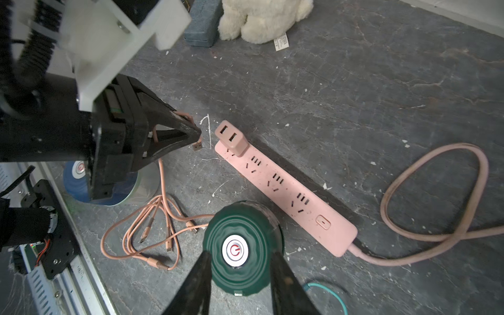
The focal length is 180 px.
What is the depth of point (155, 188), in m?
0.322
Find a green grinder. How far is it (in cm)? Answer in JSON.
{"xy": [244, 236], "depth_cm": 16.9}
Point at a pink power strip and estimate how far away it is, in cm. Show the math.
Position in the image: (317, 218)
Edge pixels: (215, 133), (349, 245)
Apparent size = √((349 − 215)² + (245 − 133)²) = 175 px
Physical size ≈ 21.9 cm
Distance = focal length × physical size ÷ apparent size = 180 × 21.9 ÷ 175 = 22.5 cm
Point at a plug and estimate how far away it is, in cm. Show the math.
Position in the image: (231, 137)
Edge pixels: (218, 126), (245, 149)
Apparent size = √((245 − 218)² + (149 − 126)²) = 35 px
Physical size ≈ 4.9 cm
Distance = focal length × physical size ÷ apparent size = 180 × 4.9 ÷ 35 = 25.2 cm
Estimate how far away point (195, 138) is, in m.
0.199
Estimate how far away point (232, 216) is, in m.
0.177
